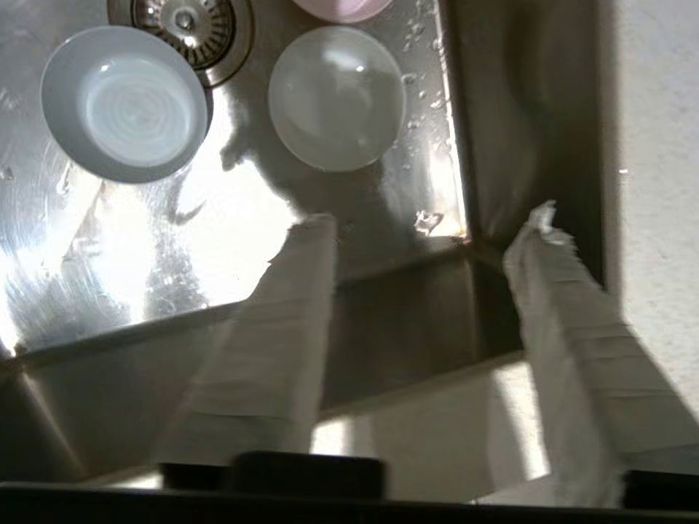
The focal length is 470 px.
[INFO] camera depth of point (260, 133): 45 centimeters
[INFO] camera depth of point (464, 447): 31 centimeters
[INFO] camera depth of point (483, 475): 31 centimeters
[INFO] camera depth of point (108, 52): 39 centimeters
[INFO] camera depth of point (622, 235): 31 centimeters
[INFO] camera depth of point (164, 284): 47 centimeters
